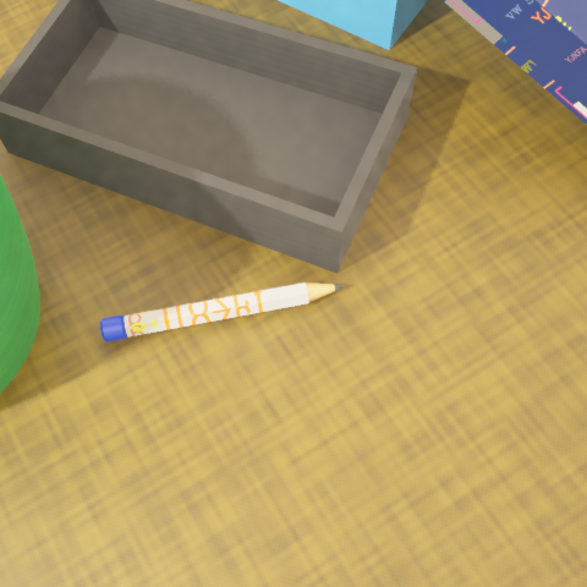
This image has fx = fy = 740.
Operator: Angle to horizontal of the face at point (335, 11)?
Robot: approximately 90 degrees
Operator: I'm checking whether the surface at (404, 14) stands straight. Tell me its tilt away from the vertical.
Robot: approximately 0 degrees
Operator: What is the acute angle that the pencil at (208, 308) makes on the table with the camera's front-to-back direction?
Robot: approximately 79 degrees
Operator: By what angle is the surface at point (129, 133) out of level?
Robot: approximately 0 degrees
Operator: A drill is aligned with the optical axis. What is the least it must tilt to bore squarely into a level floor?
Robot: approximately 26 degrees
